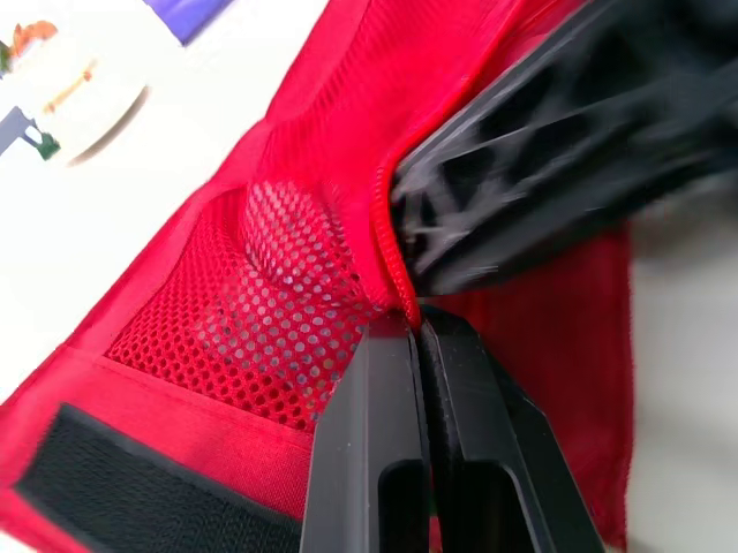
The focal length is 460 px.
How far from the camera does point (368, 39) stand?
16.0 cm

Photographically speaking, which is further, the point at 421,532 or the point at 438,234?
the point at 438,234

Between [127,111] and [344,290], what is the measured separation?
42.9 centimetres

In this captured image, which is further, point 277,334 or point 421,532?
point 277,334

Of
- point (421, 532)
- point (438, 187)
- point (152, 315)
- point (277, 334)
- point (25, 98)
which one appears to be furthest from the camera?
point (25, 98)

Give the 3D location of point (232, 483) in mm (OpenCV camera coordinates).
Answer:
(-31, 46, 100)

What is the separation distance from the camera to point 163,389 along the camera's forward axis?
12.2cm

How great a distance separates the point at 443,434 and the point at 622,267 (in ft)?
0.237

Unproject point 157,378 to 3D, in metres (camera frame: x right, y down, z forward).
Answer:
(-0.060, 0.028, 0.126)

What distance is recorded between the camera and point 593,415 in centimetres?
9.8

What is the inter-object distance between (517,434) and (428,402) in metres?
0.015

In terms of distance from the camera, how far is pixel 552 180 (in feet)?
0.219

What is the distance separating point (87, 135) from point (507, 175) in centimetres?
45.8

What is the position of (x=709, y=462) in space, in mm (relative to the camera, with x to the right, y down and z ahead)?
(66, 36, 87)

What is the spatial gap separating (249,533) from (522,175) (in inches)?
3.43

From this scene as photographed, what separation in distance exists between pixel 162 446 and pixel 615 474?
0.343 feet

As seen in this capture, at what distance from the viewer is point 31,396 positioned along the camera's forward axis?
0.152 m

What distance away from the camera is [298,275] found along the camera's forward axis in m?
0.121

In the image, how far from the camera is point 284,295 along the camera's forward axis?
0.121 metres

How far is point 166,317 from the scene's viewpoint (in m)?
0.142

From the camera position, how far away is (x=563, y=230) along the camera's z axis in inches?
2.75

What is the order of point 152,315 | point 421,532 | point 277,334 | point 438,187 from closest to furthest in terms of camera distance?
1. point 421,532
2. point 438,187
3. point 277,334
4. point 152,315

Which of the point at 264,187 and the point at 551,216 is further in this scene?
the point at 264,187
